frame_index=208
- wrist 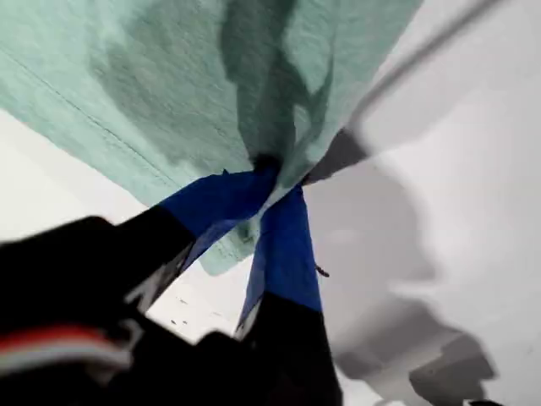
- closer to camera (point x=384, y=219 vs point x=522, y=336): point x=384, y=219
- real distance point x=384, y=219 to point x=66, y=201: 152 mm
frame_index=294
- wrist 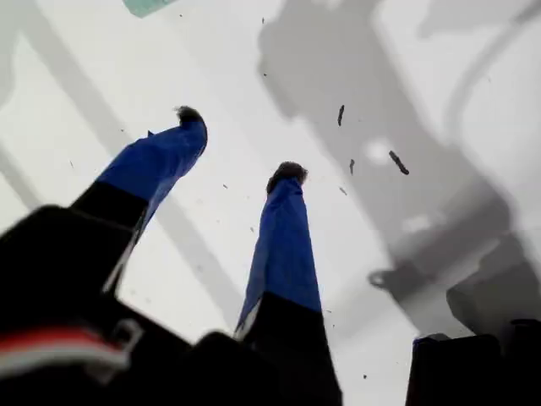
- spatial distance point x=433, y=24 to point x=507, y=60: 35 mm
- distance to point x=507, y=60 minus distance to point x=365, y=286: -95 mm
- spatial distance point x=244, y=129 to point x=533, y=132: 149 mm
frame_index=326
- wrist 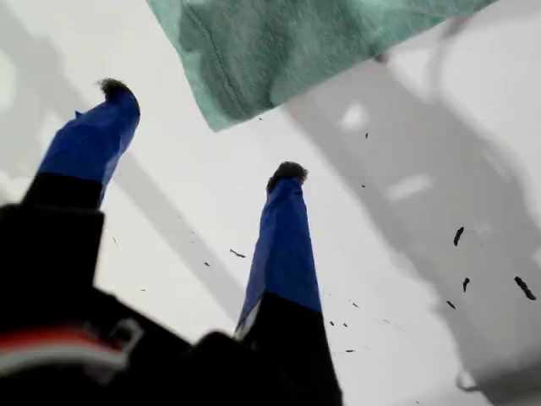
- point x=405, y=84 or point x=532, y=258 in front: point x=405, y=84
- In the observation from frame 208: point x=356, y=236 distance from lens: 173 mm
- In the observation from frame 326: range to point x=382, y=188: 197 mm
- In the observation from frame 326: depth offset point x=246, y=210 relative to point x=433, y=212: 44 mm
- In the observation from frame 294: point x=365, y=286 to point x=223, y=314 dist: 137 mm
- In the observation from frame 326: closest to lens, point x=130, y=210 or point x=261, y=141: point x=261, y=141
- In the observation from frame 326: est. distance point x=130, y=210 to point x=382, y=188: 168 mm
